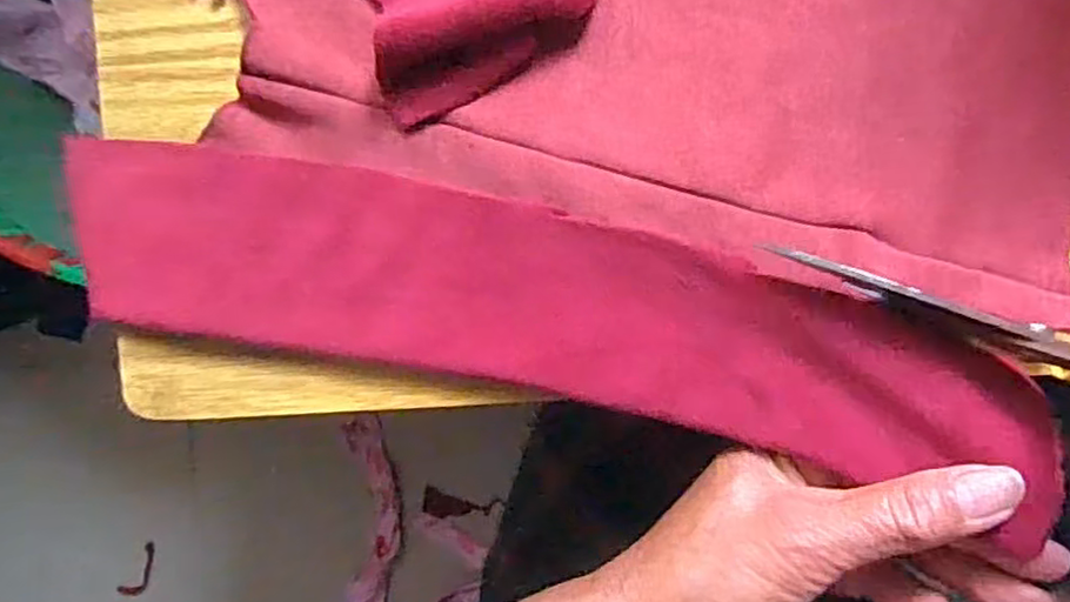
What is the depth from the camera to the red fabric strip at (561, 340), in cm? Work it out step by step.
Edges: (73, 193), (1062, 456)
Actual span parallel to the image plane ≈ 33.4 cm
Span in the image = √((1062 - 73)² + (456 - 193)²) = 1023 px
Focal length ≈ 780 px
Depth = focal length · actual span / span in the image = 780 · 33.4 / 1023 = 25.5 cm
